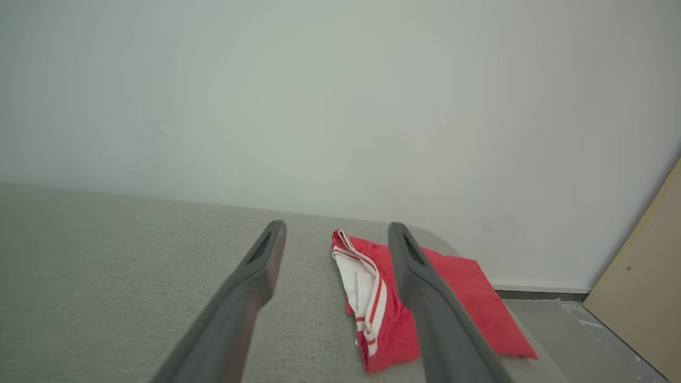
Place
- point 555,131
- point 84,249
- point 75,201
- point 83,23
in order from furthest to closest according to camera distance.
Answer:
point 555,131 → point 83,23 → point 75,201 → point 84,249

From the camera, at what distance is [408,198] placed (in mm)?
701

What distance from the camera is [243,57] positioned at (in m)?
0.537

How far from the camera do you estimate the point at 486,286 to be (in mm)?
330

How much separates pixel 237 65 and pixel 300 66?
0.132m

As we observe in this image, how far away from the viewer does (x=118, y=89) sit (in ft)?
1.752

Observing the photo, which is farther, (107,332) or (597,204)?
(597,204)

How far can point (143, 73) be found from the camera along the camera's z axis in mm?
528

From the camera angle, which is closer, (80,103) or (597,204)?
(80,103)

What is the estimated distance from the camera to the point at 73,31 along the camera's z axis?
0.484 meters

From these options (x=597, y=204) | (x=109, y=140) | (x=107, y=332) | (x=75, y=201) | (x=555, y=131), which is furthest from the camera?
(x=597, y=204)

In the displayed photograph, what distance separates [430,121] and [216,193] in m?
0.549

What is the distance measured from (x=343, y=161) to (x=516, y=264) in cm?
67.8

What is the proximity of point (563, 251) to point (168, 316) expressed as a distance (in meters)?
1.085

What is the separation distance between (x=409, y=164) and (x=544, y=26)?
424 mm

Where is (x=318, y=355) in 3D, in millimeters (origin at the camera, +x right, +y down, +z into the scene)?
(-17, 142, 225)

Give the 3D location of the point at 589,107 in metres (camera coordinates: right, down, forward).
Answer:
(0.646, -0.219, 0.647)

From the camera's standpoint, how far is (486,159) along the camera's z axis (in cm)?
67.8

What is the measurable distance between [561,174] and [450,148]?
0.353 meters

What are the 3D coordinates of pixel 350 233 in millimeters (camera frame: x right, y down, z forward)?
(19, 67, 427)

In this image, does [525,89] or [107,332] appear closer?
[107,332]

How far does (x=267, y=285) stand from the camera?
8.2 centimetres

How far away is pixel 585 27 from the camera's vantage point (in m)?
0.567
